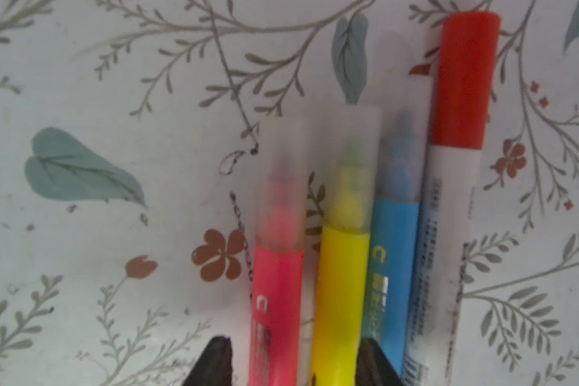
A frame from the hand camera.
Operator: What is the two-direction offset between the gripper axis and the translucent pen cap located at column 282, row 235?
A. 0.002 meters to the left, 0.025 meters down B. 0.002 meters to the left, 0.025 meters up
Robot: B
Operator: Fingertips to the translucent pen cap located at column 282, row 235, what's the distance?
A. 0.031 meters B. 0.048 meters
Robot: A
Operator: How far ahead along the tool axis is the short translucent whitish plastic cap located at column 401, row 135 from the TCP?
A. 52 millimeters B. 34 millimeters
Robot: B
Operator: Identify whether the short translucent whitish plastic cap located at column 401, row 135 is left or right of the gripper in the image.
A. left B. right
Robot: B
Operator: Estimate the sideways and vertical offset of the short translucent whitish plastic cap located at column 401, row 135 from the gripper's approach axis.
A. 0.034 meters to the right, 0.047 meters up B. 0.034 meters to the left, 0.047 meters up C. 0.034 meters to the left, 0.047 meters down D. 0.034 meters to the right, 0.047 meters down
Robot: A
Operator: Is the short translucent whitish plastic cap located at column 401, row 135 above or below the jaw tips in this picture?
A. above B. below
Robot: A
